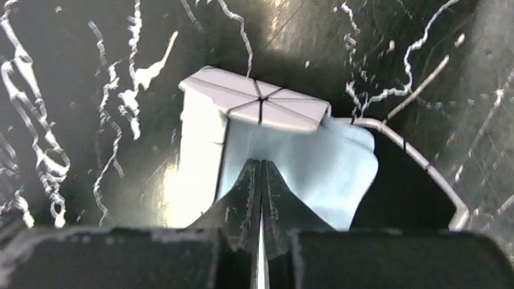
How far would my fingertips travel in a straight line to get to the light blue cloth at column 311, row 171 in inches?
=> 0.8 inches
